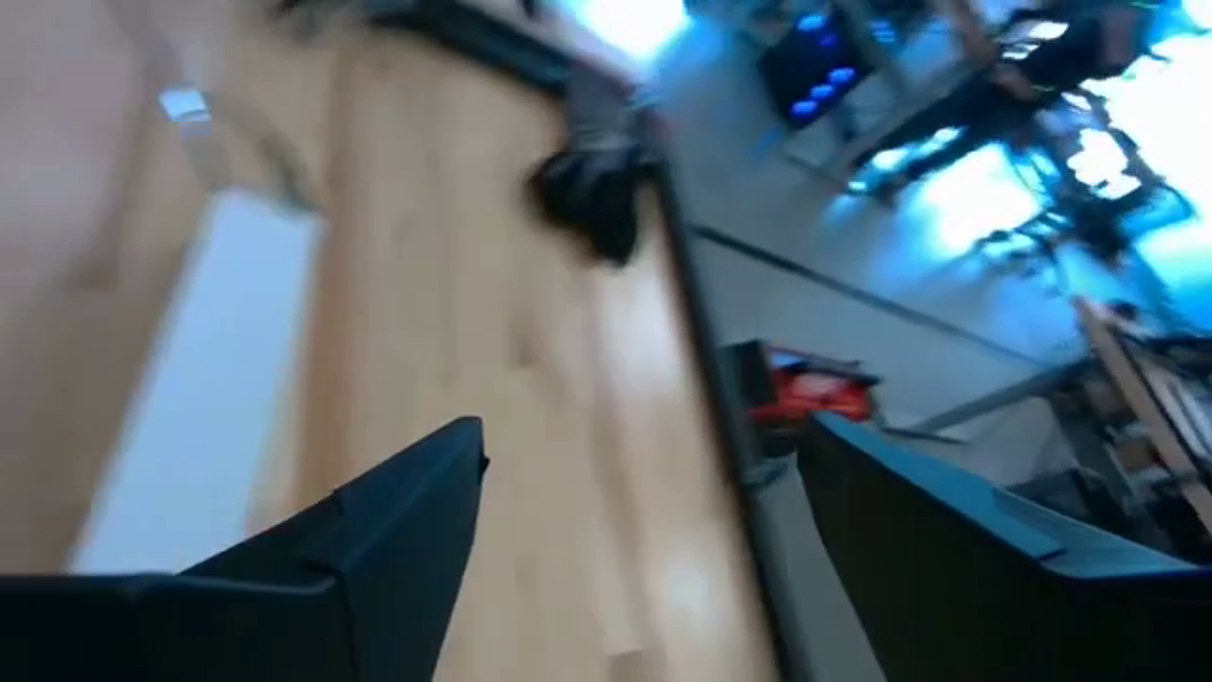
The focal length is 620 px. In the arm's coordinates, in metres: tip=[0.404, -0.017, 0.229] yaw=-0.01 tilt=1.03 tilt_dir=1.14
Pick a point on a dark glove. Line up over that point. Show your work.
Dark glove: at (591, 190)
Where the gripper would land: (324, 610)
Gap right in the picture: about 0.130 m
Gap up in the picture: about 0.325 m
Picture right, in the arm's axes = (cos(yaw), sin(yaw)) = (cos(-0.01), sin(-0.01)) = (1.000, -0.010)
Picture up, in the arm's axes = (-sin(yaw), cos(yaw)) = (0.010, 1.000)
Move = gap right * picture right + gap up * picture up = 0.130 * (1.000, -0.010) + 0.325 * (0.010, 1.000) = (0.133, 0.324) m
New position = tip + move = (0.404, -0.017) + (0.133, 0.324) = (0.537, 0.307) m
Length of the move = sqrt(0.133^2 + 0.324^2) = 0.350 m
Lined up to begin with (within 0.02 m)? 0.350 >= 0.02, so no
